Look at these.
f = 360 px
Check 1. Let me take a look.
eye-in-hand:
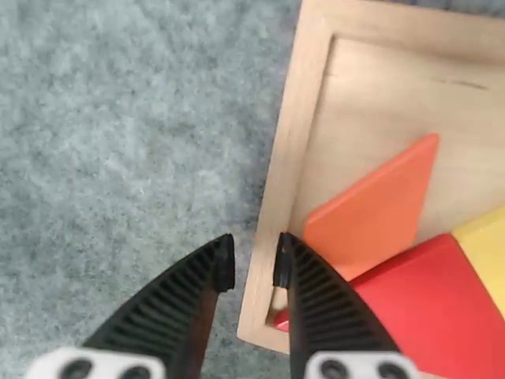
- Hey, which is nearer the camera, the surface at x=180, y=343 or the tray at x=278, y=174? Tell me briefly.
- Should be the surface at x=180, y=343.
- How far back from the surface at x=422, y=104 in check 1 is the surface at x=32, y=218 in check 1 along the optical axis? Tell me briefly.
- The surface at x=32, y=218 in check 1 is farther by 2.3 inches.
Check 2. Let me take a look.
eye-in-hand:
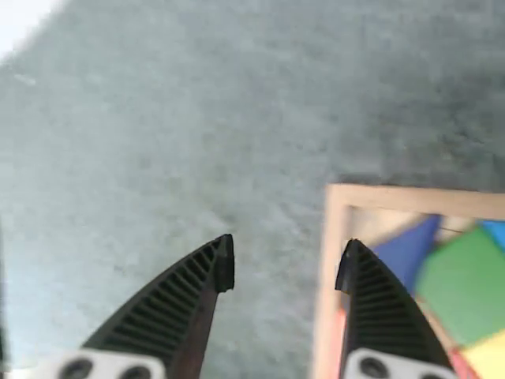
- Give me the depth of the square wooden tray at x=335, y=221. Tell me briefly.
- About 7.5 inches from the camera.
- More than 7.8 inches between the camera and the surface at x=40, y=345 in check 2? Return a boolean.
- true
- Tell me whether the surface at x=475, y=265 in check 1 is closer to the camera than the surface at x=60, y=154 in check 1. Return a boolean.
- true
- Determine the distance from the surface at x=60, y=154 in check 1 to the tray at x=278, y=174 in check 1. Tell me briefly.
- Around 4.0 inches.
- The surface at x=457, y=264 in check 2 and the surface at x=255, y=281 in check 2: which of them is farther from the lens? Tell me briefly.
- The farther one is the surface at x=255, y=281 in check 2.
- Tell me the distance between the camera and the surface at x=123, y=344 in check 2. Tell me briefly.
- Roughly 3.2 inches from the viewpoint.
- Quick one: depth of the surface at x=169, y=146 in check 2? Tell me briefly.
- I'd say 11.2 inches.
